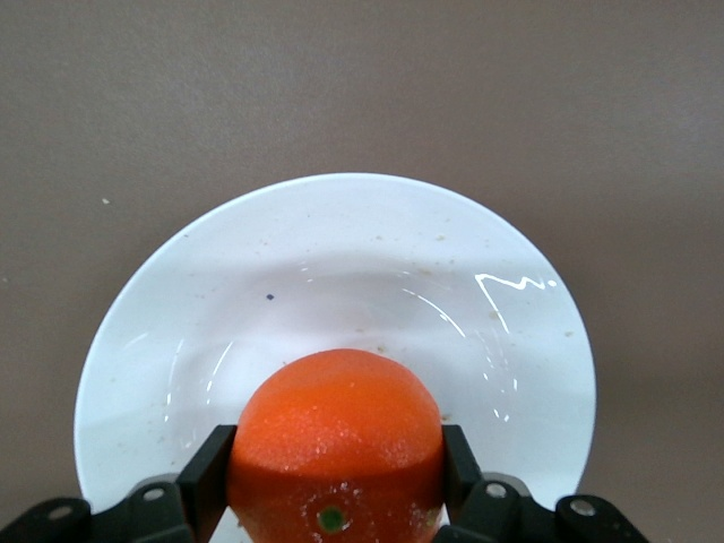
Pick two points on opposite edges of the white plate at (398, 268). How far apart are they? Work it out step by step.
Physical size ≈ 21.8 cm
Edges: (92, 342), (586, 339)
Size in the image = sqrt((586 - 92)^2 + (342 - 339)^2) = 494 px
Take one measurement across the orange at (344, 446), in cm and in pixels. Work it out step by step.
Physical size ≈ 6.5 cm
Edges: (233, 446), (442, 446)
Size in the image = 442 - 233 = 209 px
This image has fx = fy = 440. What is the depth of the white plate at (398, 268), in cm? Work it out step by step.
Distance from the camera = focal length * physical size / size in the image = 440 * 21.8 / 494 = 19.4 cm
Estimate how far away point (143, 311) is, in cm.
17.6
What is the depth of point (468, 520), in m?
0.10
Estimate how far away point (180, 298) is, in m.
0.18
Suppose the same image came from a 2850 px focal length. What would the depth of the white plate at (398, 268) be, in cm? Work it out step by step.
Distance from the camera = focal length * physical size / size in the image = 2850 * 21.8 / 494 = 125.8 cm
